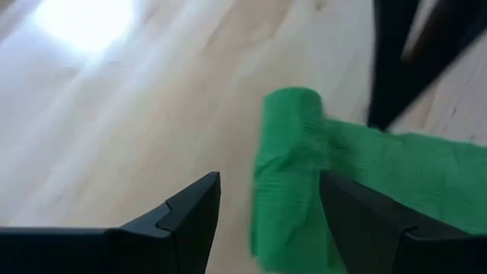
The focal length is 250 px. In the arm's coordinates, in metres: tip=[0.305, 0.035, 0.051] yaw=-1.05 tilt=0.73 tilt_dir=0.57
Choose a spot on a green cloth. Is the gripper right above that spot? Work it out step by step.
Green cloth: pixel (427, 170)
Going straight down, the gripper lands at: (265, 194)
Offset right in the image ≈ 0.111 m
Offset up in the image ≈ 0.018 m
Image right, in the arm's axes = (cos(yaw), sin(yaw)) = (cos(-1.05), sin(-1.05)) = (0.498, -0.867)
Image up, in the arm's axes = (-sin(yaw), cos(yaw)) = (0.867, 0.498)
Move = offset right · image right + offset up · image up = 0.111 · (0.498, -0.867) + 0.018 · (0.867, 0.498) = (0.071, -0.087) m
New position = tip + move = (0.305, 0.035) + (0.071, -0.087) = (0.376, -0.052) m
Length of the move = √(0.071² + (-0.087)²) = 0.112 m
Lined up (within 0.02 m)? 0.112 ≥ 0.02, so no
